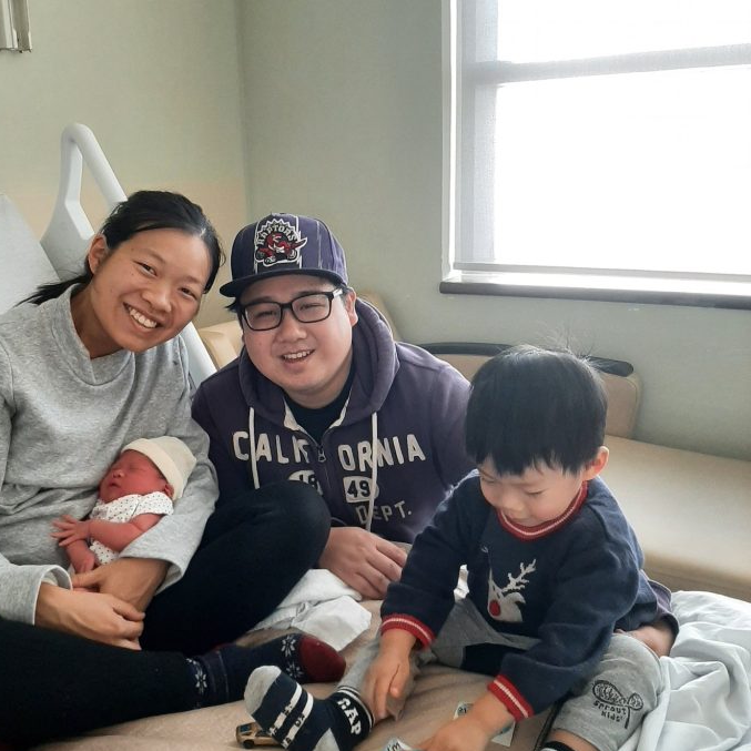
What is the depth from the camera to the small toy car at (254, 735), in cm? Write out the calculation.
Edge pixels: (237, 743), (276, 742)
True size across the view ≈ 4.8 cm
Apparent size = √((276 - 237)² + (743 - 742)²) = 39 px
Focal length ≈ 930 px
Depth = focal length × true size / apparent size = 930 × 4.8 / 39 = 114.5 cm
